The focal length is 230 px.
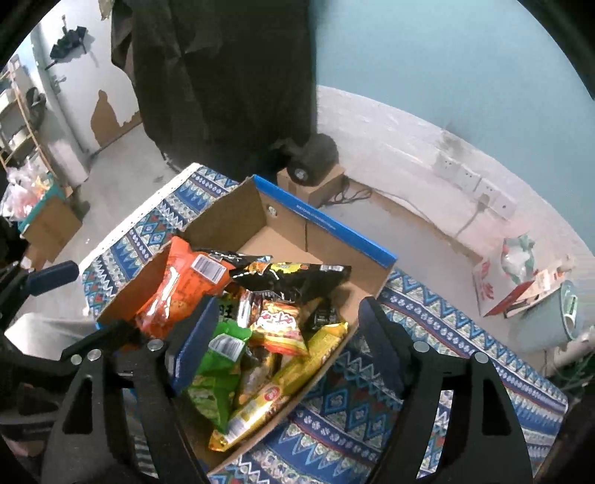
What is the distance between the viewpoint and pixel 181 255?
0.224 m

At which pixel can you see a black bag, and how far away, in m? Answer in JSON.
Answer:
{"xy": [293, 277], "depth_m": 0.221}

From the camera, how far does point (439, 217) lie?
75.7cm

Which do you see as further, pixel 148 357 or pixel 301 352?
pixel 301 352

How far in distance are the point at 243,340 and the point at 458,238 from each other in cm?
90.9

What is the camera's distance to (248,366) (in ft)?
0.801

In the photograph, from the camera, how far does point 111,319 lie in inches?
8.69

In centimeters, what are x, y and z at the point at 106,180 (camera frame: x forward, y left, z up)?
(126.8, 135.6, 44.9)

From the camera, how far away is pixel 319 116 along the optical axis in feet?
2.744

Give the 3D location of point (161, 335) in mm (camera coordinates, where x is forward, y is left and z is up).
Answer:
(186, 123, -92)

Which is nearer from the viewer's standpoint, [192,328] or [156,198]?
[192,328]

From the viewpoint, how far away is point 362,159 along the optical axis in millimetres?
855

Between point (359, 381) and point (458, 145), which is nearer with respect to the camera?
point (359, 381)

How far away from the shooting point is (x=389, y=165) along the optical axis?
0.780 m

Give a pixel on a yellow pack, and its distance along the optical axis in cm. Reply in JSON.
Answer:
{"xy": [297, 372], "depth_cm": 21.6}

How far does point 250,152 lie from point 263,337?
0.644 m

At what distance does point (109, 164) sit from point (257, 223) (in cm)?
186.3

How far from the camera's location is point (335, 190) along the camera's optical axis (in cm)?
93.9

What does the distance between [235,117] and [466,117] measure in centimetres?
69.2
